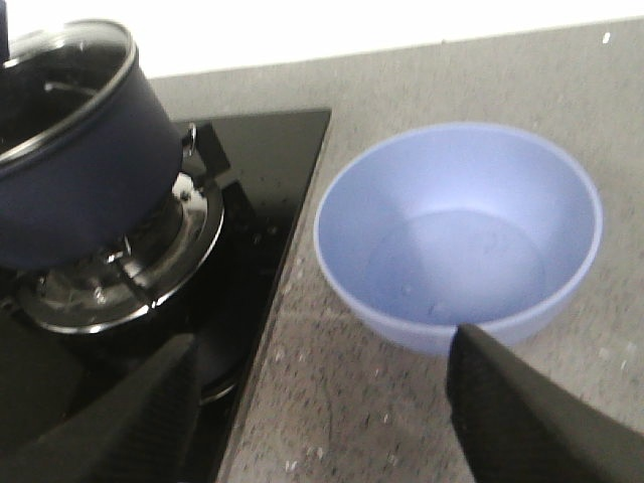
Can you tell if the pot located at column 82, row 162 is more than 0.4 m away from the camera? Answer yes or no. No.
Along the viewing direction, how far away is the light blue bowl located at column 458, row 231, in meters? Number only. 0.330
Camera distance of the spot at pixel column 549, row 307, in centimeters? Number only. 21.4
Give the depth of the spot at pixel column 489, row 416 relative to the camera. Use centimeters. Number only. 9.2
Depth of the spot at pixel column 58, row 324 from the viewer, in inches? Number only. 14.3
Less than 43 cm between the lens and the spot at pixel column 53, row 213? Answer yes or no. Yes.
